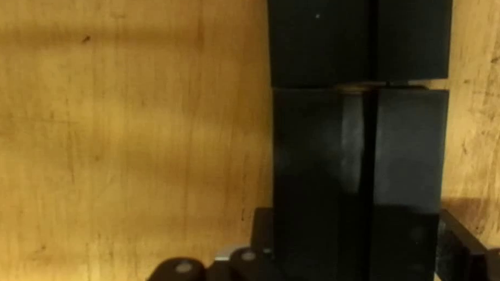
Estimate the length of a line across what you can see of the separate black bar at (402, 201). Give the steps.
Physical size ≈ 2.4 cm
Endpoints: (373, 200), (440, 204)
Size in pixels = √((440 - 373)² + (204 - 200)²) = 67 px
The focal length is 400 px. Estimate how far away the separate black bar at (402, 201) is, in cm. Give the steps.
Distance = focal length × physical size / size in pixels = 400 × 2.4 / 67 = 14.3 cm
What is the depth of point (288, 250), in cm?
14.5
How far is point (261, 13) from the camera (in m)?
0.151
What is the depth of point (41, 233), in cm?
17.4
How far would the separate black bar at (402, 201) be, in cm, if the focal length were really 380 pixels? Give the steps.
Distance = focal length × physical size / size in pixels = 380 × 2.4 / 67 = 13.6 cm
